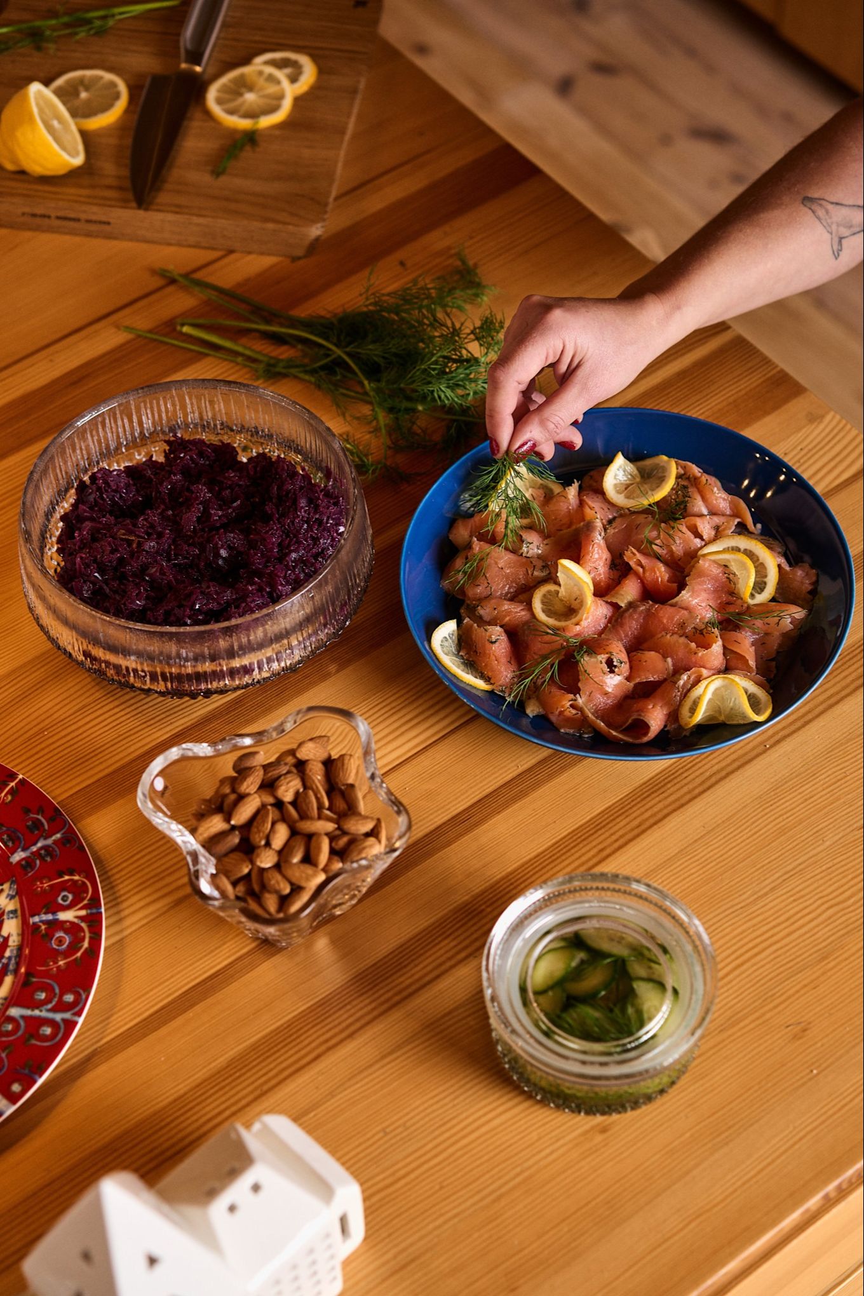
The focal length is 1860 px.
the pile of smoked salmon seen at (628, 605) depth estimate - 40.7 inches
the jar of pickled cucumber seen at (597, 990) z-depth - 35.3 inches
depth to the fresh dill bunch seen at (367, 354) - 46.2 inches
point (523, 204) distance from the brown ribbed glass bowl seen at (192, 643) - 19.1 inches
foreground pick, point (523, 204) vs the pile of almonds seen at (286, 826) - The pile of almonds seen at (286, 826)
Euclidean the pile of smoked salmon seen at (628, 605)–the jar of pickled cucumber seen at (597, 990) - 9.3 inches
